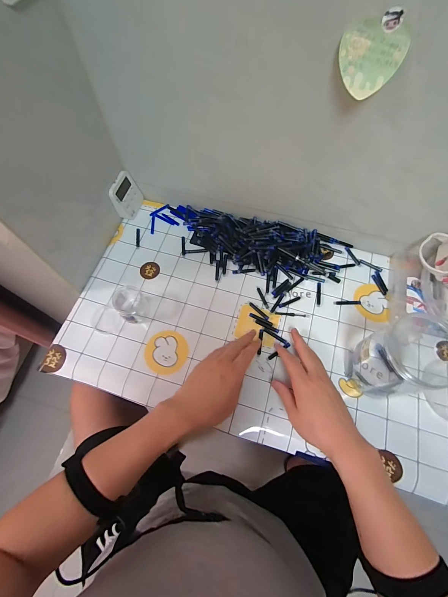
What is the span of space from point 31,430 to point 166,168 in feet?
4.07

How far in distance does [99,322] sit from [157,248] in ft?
0.63

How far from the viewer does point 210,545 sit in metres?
0.36

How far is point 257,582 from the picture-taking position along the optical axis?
12.56 inches

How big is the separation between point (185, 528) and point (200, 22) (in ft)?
2.25

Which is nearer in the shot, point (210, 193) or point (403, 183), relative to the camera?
point (403, 183)

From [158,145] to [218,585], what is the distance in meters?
0.68

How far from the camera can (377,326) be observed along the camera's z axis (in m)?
0.52

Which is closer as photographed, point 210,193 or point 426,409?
point 426,409

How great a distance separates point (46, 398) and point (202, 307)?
1102mm

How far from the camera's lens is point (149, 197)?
2.109 ft

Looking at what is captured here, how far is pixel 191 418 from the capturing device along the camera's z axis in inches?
14.39

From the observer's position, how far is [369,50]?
310 mm

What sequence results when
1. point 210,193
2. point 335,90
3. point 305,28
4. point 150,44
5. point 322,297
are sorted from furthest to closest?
point 210,193, point 322,297, point 150,44, point 335,90, point 305,28

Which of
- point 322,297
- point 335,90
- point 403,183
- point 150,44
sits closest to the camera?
point 335,90

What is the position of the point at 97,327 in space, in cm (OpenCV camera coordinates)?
(-23.3, 5.4, 51.1)

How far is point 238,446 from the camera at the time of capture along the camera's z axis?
3.388 ft

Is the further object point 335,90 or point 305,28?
point 335,90

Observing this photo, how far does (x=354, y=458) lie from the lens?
1.123 feet

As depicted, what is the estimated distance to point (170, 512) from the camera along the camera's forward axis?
1.489ft

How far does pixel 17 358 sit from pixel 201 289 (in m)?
0.84

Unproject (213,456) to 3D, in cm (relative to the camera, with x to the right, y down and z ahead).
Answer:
(-3.8, 57.6, 101.2)

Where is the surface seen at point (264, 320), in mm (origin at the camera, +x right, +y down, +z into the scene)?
(76, 41, 528)
